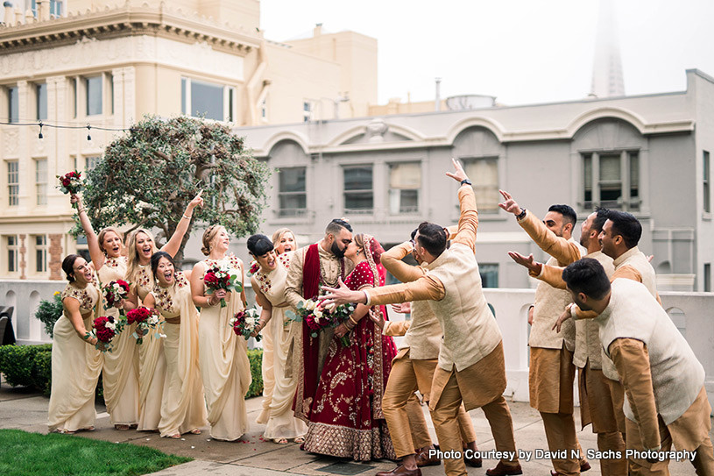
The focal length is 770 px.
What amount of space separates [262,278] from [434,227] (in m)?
2.57

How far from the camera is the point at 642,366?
14.4ft

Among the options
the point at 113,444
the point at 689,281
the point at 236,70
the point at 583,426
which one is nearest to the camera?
the point at 583,426

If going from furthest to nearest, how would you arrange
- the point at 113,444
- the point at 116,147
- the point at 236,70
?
1. the point at 236,70
2. the point at 116,147
3. the point at 113,444

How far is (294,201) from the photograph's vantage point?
92.9 ft

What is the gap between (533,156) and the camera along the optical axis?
2470 cm

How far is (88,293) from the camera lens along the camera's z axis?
818 cm

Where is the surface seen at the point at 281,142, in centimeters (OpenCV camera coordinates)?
(-277, -351, 2817)

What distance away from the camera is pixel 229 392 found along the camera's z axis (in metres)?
7.79

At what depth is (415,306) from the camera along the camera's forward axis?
6.47m

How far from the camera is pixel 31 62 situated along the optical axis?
29.9 metres

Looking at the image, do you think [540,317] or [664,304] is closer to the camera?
[540,317]

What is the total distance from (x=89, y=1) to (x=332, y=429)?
27.6 m

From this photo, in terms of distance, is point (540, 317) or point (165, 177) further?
point (165, 177)

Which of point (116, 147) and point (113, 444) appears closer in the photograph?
point (113, 444)

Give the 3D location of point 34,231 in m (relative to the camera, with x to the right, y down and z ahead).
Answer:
(-12.65, -0.24, 30.06)

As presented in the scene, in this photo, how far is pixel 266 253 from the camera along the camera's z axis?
765cm

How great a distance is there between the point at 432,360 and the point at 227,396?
2.50 m

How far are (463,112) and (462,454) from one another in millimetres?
21119

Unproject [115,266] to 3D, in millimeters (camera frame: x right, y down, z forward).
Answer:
(-2712, 314, 8594)

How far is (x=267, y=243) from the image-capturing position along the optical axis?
7684 mm

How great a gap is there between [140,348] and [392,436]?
10.9 ft

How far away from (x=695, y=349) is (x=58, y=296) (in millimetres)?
7304
